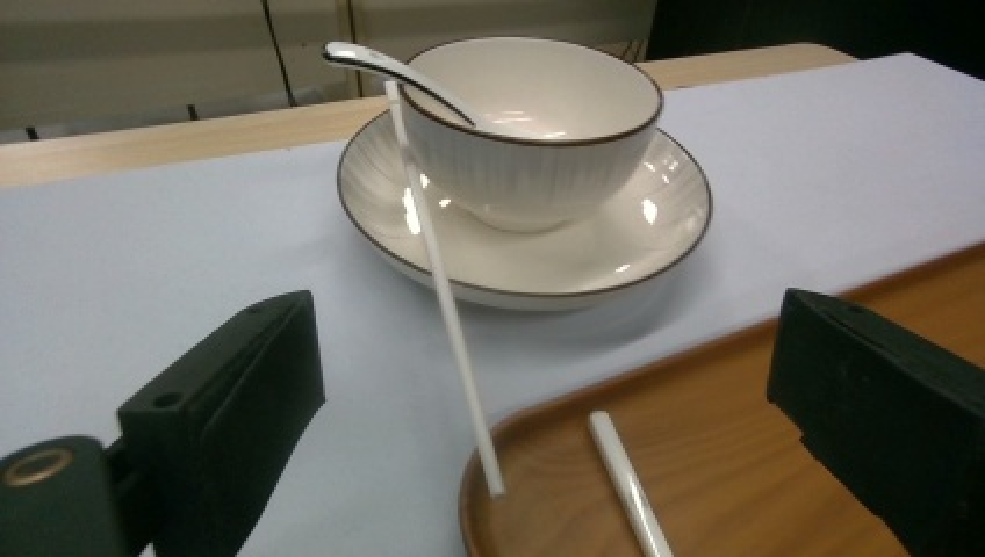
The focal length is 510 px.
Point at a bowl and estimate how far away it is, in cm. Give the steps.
Location: (530, 170)
Opposite edges: (410, 134), (651, 134)
Size in the image = 651 - 410 = 241 px
Actual size ≈ 9.7 cm
Depth = focal length · actual size / size in the image = 510 · 9.7 / 241 = 20.5 cm
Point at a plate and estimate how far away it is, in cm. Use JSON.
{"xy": [556, 270], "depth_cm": 23.6}
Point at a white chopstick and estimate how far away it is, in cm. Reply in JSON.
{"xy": [479, 435], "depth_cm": 15.6}
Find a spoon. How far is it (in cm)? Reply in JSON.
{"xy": [347, 54], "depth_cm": 19.9}
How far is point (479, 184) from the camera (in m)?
0.200
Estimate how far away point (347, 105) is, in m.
0.402
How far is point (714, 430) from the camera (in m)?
0.179
